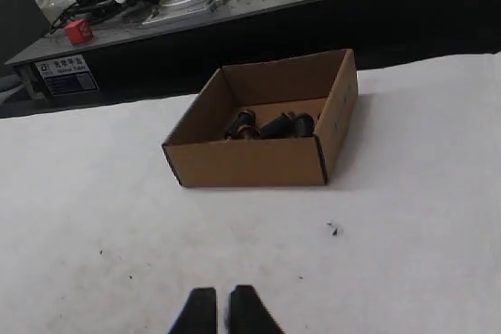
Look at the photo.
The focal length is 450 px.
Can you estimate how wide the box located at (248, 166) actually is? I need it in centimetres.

17.2

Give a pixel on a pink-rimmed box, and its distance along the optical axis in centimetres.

not found

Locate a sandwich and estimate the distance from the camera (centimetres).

not in the image

